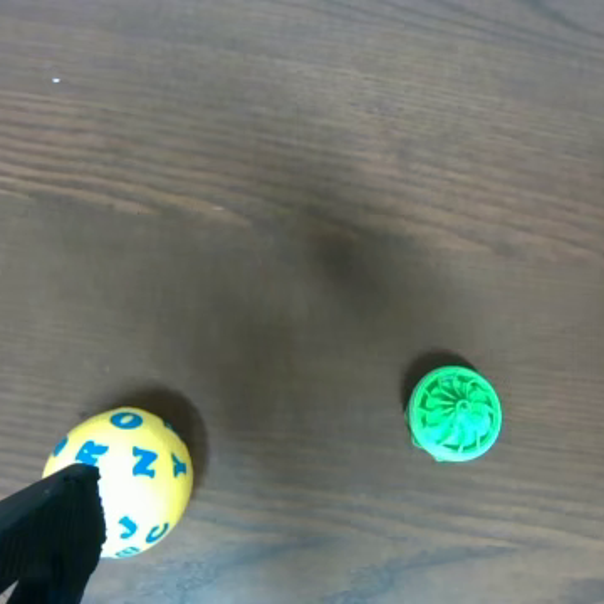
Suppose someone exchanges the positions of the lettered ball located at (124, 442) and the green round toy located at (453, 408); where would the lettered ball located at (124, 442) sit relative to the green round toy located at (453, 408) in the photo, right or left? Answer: right
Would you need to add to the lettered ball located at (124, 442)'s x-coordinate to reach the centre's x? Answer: yes
